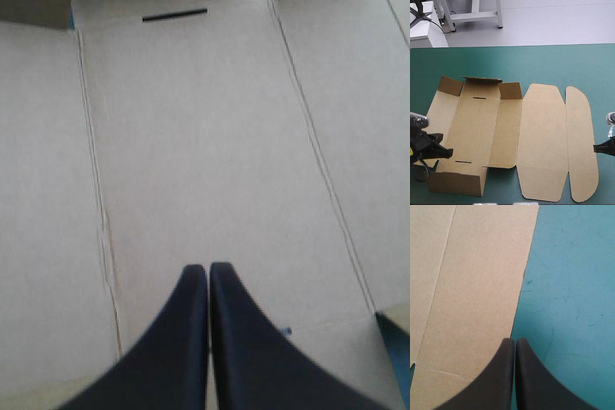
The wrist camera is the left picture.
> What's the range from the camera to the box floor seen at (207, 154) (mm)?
The depth is 339 mm.
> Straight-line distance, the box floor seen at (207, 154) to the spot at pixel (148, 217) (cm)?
Looks like 7.0 cm.
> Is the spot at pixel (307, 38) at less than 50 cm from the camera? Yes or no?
Yes
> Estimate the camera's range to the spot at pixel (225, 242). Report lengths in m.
I'd estimate 0.319 m.
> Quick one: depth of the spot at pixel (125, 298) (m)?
About 0.306 m from the camera.
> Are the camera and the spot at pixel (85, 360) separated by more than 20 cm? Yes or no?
Yes
